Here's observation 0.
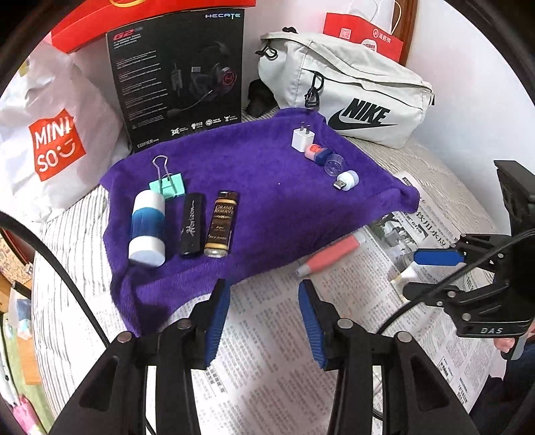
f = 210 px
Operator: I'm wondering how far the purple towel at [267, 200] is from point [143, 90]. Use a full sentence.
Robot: Point [143, 90] and the purple towel at [267, 200] sit about 26 centimetres from each other.
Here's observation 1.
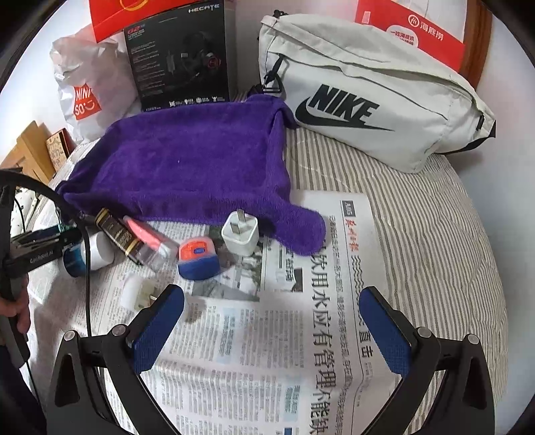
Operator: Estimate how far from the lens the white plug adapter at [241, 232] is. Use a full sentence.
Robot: The depth of the white plug adapter at [241, 232] is 17 centimetres.
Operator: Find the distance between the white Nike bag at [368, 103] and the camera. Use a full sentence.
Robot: The camera sees the white Nike bag at [368, 103] at a depth of 21 centimetres.
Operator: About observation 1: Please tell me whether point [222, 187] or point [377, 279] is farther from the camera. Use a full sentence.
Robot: Seen from the camera, of point [222, 187] and point [377, 279] the further one is point [222, 187].
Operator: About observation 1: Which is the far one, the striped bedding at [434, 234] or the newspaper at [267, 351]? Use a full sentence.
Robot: Of the striped bedding at [434, 234] and the newspaper at [267, 351], the one with the larger depth is the striped bedding.
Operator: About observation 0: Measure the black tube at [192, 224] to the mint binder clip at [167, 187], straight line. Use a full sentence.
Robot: Taking depth into account, the black tube at [192, 224] and the mint binder clip at [167, 187] are 7 centimetres apart.
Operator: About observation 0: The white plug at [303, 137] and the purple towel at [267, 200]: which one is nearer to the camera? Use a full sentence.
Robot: Weighing the white plug at [303, 137] against the purple towel at [267, 200] for camera distance, the nearer is the purple towel.
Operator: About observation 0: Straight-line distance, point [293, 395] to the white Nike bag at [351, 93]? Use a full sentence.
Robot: The direct distance between point [293, 395] and the white Nike bag at [351, 93] works out to 41 centimetres.
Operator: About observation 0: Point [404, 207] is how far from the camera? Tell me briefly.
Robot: Measured from the camera, point [404, 207] is 24 centimetres away.
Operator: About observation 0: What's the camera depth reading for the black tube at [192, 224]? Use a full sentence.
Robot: The distance between the lens and the black tube at [192, 224] is 20 centimetres.
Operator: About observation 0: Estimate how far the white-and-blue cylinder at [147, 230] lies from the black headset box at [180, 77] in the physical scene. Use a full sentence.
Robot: distance from the black headset box at [180, 77] to the white-and-blue cylinder at [147, 230] is roughly 25 centimetres
